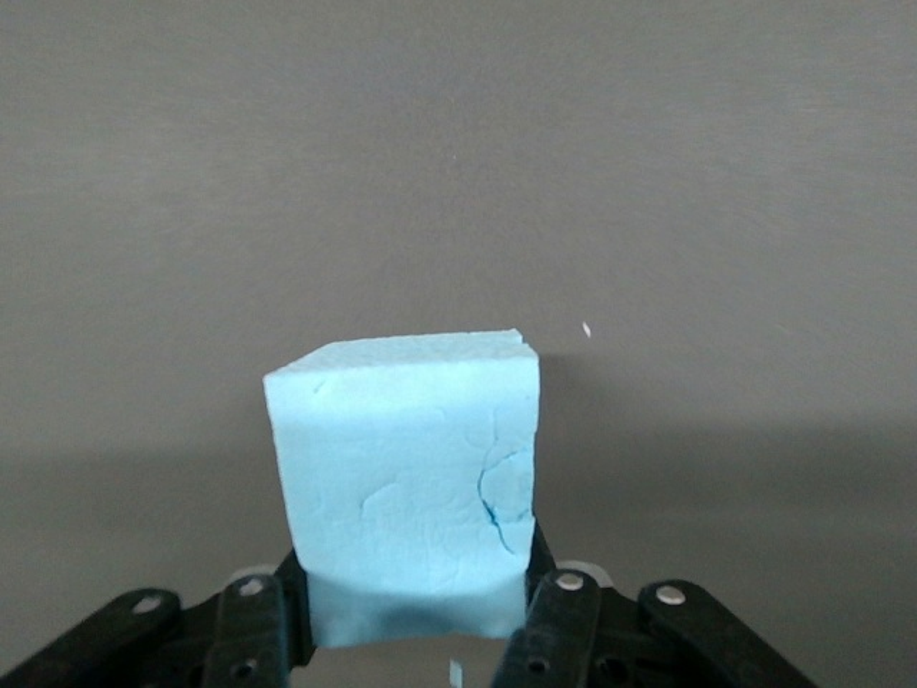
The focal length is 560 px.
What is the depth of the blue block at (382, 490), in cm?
12.2
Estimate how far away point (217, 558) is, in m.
0.223
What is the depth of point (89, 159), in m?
0.213
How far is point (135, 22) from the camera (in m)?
0.208
